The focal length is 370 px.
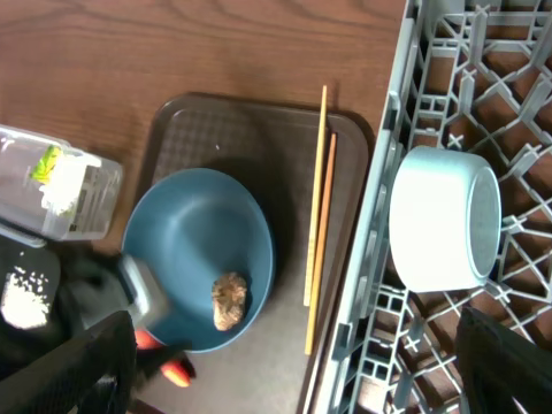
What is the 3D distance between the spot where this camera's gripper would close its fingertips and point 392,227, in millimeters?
178

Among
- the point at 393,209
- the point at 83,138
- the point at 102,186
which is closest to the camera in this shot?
the point at 393,209

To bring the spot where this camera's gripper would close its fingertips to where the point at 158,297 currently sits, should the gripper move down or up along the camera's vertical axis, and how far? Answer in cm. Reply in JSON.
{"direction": "down", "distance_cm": 3.1}

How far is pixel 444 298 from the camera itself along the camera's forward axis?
345 millimetres

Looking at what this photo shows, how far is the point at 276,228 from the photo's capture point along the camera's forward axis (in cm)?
42.9

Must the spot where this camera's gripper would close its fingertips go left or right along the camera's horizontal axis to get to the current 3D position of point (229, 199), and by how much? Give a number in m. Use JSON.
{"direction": "left", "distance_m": 0.060}

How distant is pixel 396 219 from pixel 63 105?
580 millimetres

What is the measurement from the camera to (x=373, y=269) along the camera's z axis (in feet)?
1.073

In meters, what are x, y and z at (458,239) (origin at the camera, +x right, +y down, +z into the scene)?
(0.119, 0.021, 0.237)

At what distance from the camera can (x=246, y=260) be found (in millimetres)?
434

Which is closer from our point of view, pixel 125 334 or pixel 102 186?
pixel 125 334

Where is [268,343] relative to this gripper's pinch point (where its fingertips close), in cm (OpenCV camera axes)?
(-1.3, 11.8, 32.3)

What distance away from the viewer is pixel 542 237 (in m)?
0.313

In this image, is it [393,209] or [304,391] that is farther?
[304,391]

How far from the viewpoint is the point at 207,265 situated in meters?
0.455

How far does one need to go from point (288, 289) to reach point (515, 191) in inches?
9.76

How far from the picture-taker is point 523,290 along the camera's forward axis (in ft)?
1.033

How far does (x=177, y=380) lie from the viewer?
450 mm

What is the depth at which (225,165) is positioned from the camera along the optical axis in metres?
0.467

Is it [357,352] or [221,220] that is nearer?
[357,352]

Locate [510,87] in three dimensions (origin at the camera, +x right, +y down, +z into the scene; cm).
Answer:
(22.3, -11.4, 33.9)

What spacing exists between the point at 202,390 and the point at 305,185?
0.270 metres

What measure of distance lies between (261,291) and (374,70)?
10.68 inches

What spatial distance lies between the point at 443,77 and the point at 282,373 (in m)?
0.354

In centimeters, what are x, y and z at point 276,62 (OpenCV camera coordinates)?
(0.1, -17.7, 45.7)

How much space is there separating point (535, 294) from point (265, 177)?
295 mm

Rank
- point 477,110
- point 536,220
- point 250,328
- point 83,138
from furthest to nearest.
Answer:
point 83,138 > point 250,328 > point 477,110 > point 536,220
